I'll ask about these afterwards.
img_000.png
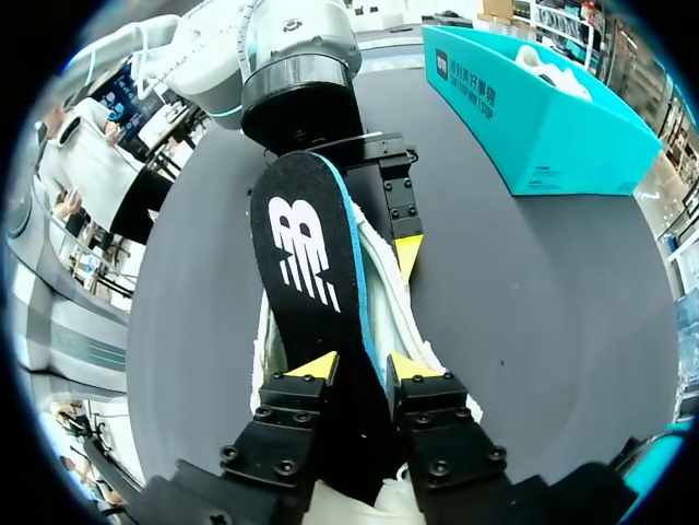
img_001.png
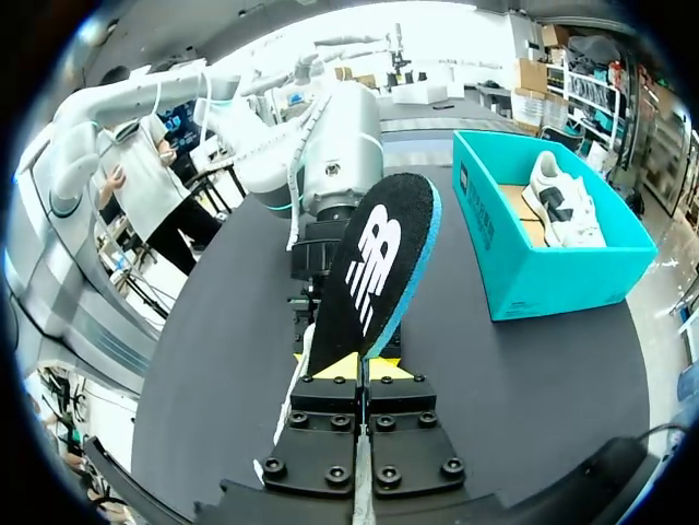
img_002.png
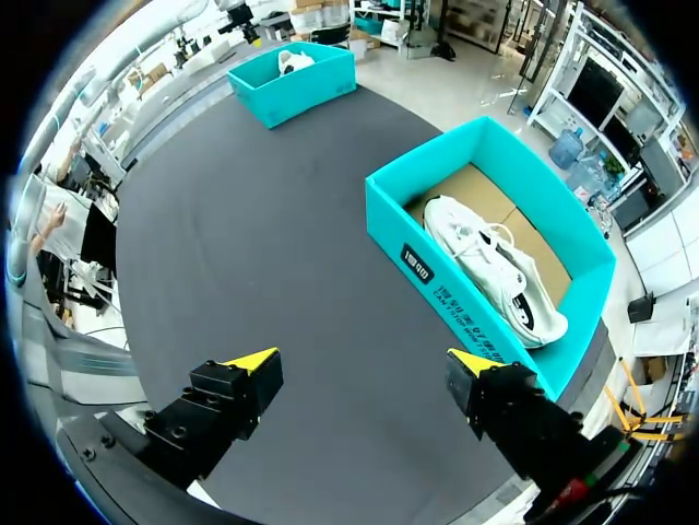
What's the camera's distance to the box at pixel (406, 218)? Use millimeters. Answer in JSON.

{"answer_mm": 247}

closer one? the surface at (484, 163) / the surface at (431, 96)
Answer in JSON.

{"answer": "surface at (484, 163)"}

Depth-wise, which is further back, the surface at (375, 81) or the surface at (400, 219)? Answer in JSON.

{"answer": "surface at (375, 81)"}

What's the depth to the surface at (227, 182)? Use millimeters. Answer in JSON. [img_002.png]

{"answer_mm": 448}

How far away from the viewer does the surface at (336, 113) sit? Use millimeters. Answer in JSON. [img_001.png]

{"answer_mm": 227}

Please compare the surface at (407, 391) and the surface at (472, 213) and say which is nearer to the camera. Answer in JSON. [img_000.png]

{"answer": "surface at (407, 391)"}

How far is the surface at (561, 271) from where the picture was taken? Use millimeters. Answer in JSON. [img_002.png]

{"answer_mm": 355}

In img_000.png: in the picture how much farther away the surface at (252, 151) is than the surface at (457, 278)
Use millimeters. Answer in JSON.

{"answer_mm": 161}

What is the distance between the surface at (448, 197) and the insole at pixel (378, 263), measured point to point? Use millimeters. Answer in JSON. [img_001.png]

{"answer_mm": 436}

